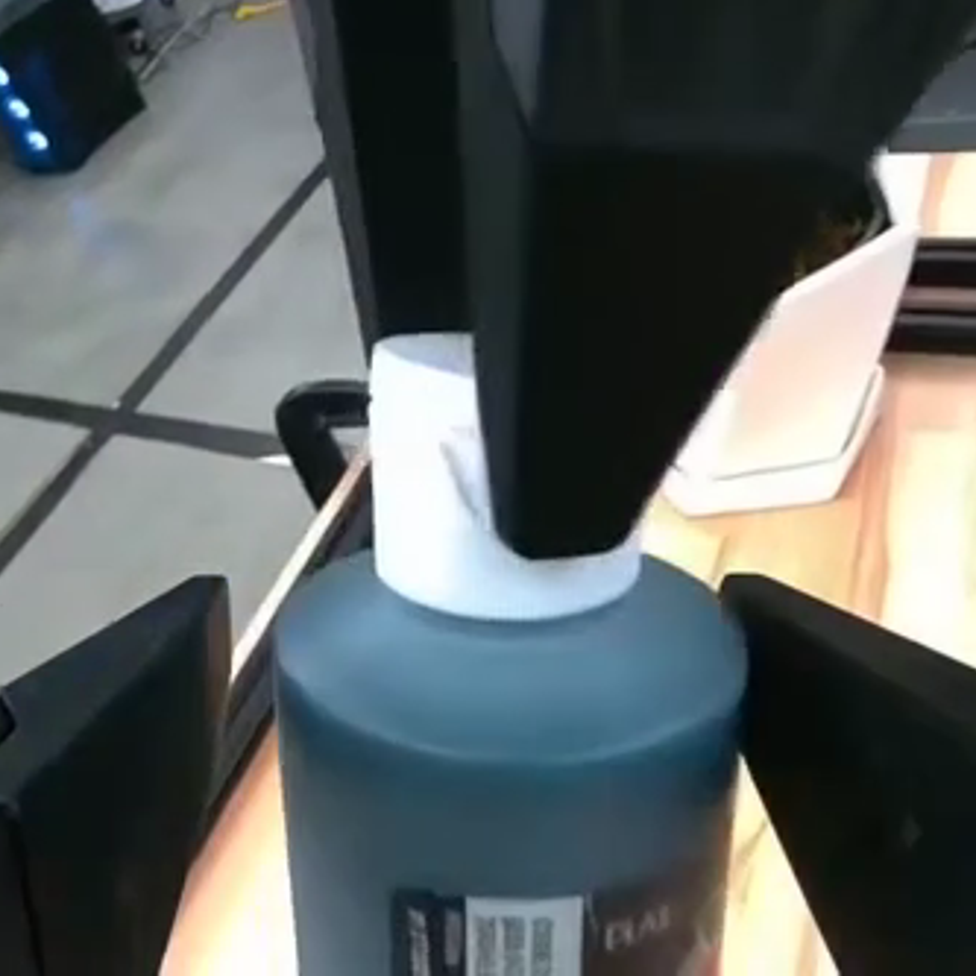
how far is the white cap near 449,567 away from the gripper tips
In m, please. 0.023 meters
